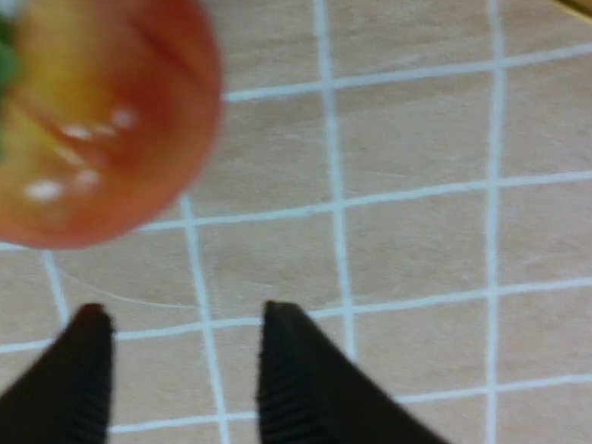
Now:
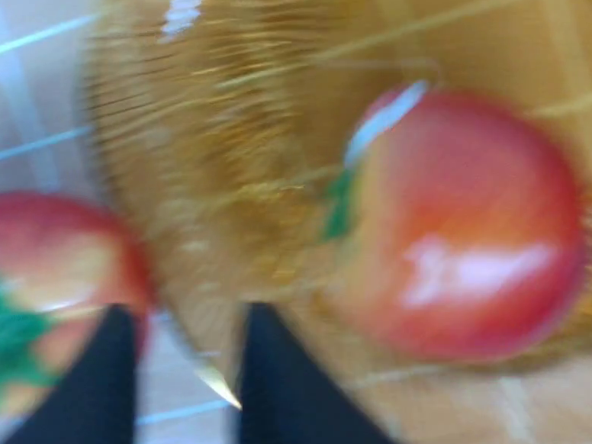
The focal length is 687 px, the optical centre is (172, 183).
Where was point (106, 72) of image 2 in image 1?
out of view
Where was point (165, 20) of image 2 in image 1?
out of view
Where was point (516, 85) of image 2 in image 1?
out of view
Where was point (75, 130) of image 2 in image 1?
out of view
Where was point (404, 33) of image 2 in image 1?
out of view
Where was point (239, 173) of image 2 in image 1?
out of view
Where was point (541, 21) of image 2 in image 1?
out of view
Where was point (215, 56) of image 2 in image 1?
out of view
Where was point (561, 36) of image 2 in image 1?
out of view
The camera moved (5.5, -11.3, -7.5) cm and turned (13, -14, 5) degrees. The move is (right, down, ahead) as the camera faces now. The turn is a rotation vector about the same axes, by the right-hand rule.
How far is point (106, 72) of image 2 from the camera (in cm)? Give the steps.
In image 1: out of view, so can't triangulate
Depth ≈ 22.1 cm
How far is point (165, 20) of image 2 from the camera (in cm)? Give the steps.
In image 1: out of view, so can't triangulate
Depth ≈ 22.8 cm
